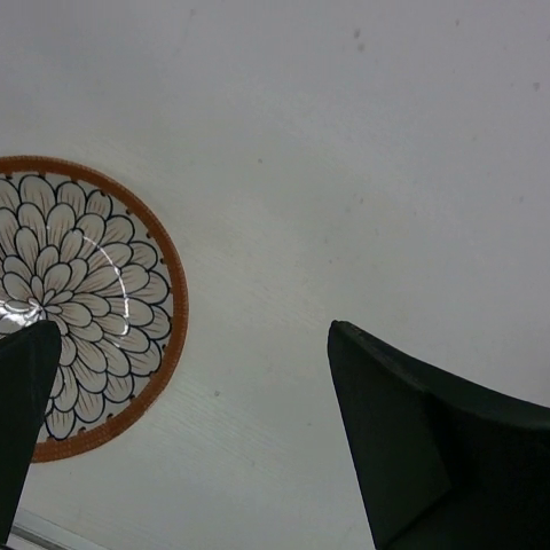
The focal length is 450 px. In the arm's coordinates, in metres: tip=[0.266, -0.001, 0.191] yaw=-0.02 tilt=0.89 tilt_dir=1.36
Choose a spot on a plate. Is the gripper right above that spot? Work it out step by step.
Plate: at (15, 241)
Spot straight below the gripper: (148, 300)
Offset right in the image: about -0.089 m
Offset up in the image: about 0.041 m
Image right, in the arm's axes = (cos(yaw), sin(yaw)) = (cos(-0.02), sin(-0.02)) = (1.000, -0.020)
Image up, in the arm's axes = (-sin(yaw), cos(yaw)) = (0.020, 1.000)
Move = offset right * image right + offset up * image up = -0.089 * (1.000, -0.020) + 0.041 * (0.020, 1.000) = (-0.088, 0.043) m
New position = tip + move = (0.266, -0.001) + (-0.088, 0.043) = (0.178, 0.042) m
Distance to move = sqrt((-0.088)^2 + 0.043^2) = 0.098 m
Lined up (within 0.02 m)? 0.098 >= 0.02, so no
